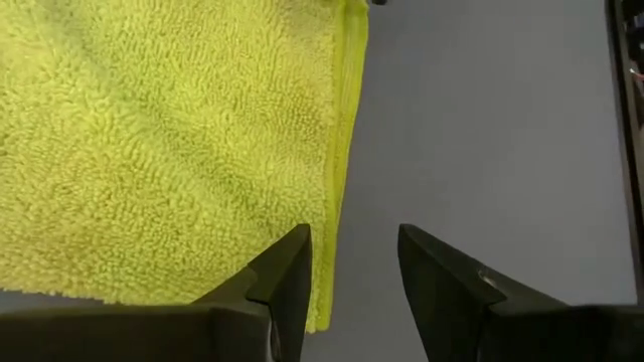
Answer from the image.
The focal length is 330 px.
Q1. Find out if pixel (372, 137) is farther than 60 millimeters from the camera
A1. yes

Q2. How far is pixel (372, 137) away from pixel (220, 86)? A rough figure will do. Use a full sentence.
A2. Between pixel (372, 137) and pixel (220, 86), the distance is 69 millimeters.

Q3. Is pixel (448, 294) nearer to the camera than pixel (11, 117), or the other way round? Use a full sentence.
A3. From the camera's viewpoint, the closer of pixel (11, 117) and pixel (448, 294) is pixel (448, 294).

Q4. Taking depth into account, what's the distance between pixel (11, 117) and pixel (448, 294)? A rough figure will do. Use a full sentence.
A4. Going straight from pixel (11, 117) to pixel (448, 294) covers 150 millimeters.

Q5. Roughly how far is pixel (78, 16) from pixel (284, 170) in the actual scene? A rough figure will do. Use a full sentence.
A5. Between pixel (78, 16) and pixel (284, 170), the distance is 99 millimeters.

